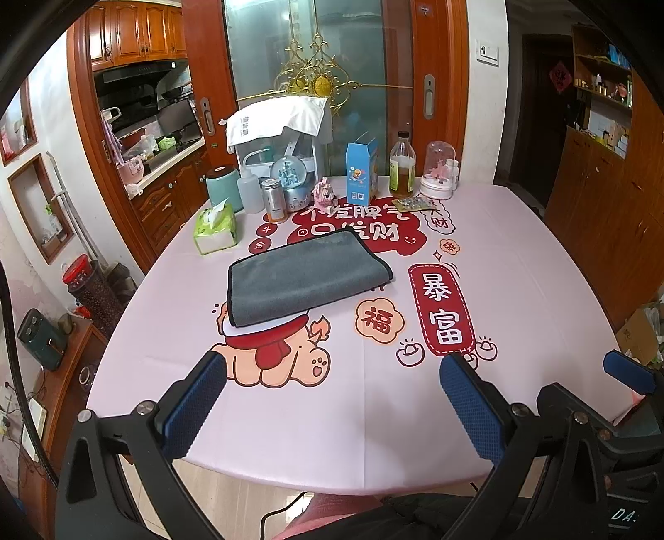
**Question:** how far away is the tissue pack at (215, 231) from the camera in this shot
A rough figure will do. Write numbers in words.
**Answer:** fifty-five centimetres

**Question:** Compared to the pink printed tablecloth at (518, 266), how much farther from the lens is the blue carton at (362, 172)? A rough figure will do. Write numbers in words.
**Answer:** fourteen centimetres

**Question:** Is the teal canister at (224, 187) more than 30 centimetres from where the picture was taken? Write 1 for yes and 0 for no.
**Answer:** 1

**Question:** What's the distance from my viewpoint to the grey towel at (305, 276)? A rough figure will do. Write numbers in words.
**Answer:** forty-eight centimetres

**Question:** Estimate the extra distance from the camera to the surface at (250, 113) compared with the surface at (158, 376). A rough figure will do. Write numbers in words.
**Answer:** twenty-five centimetres

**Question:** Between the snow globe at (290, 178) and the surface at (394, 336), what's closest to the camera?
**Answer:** the surface at (394, 336)

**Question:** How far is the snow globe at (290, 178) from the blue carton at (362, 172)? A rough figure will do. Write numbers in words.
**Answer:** nineteen centimetres

